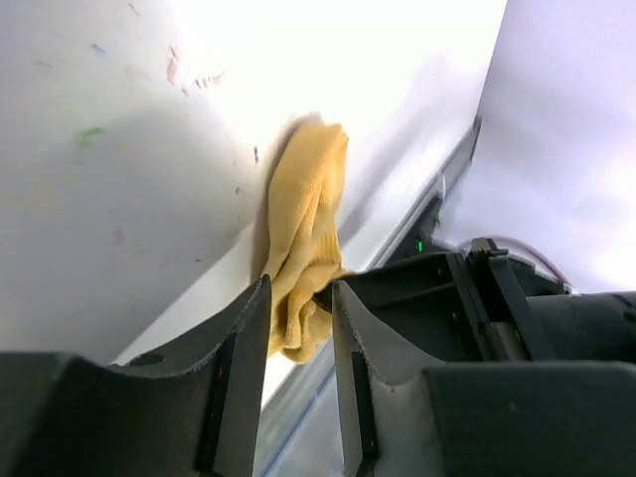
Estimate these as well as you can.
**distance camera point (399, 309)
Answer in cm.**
20.4 centimeters

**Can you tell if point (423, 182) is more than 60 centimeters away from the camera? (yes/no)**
no

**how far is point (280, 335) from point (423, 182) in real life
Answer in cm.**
28.9 centimeters

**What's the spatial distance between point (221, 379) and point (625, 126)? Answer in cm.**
62.3 centimeters

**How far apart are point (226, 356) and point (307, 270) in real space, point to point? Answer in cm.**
12.1 centimeters

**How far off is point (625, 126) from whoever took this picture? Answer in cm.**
49.9 centimeters

